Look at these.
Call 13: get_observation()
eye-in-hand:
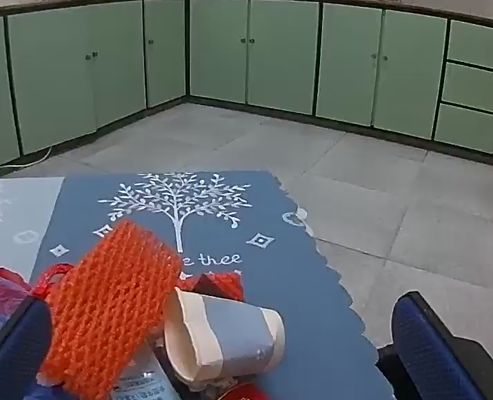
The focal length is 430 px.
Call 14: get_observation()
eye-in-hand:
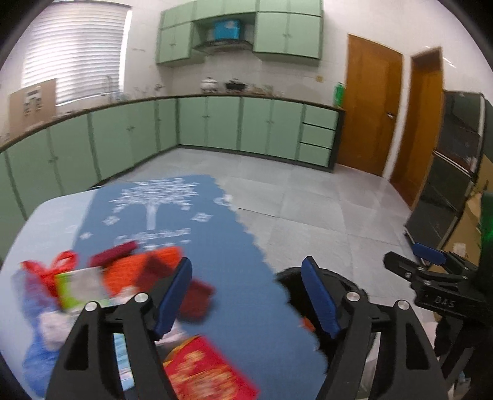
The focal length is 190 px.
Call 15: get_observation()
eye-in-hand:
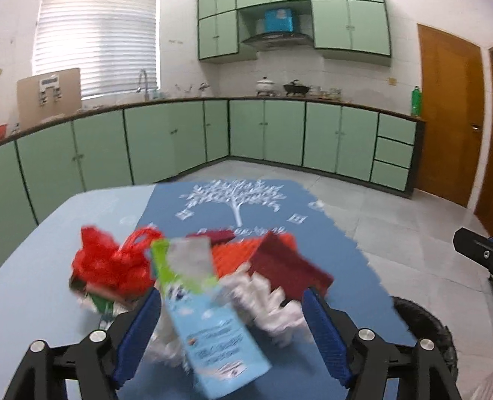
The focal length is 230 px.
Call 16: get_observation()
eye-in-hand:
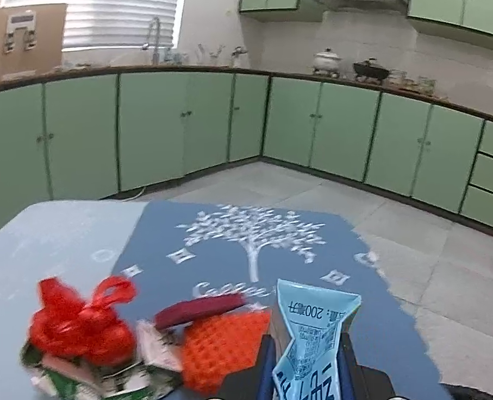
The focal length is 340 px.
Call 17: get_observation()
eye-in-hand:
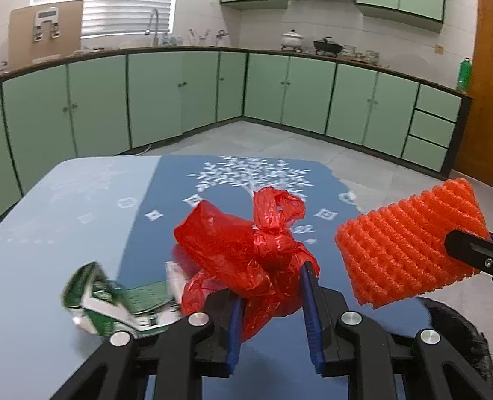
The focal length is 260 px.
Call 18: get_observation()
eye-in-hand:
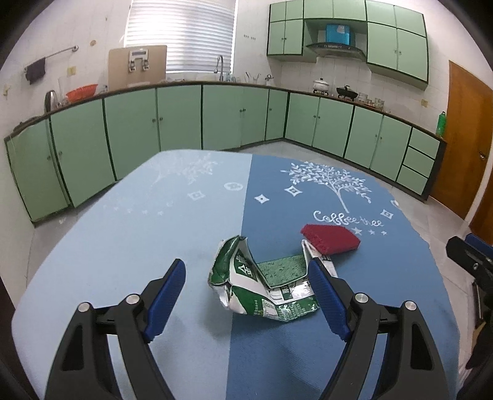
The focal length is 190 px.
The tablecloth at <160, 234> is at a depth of 0.22 metres.
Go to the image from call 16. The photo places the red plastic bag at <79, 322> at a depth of 0.20 metres.
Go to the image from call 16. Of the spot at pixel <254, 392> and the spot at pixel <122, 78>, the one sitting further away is the spot at pixel <122, 78>.
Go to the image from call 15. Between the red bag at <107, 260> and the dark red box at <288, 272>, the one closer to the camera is the red bag.
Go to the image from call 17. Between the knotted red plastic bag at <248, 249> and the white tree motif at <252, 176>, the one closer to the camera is the knotted red plastic bag.
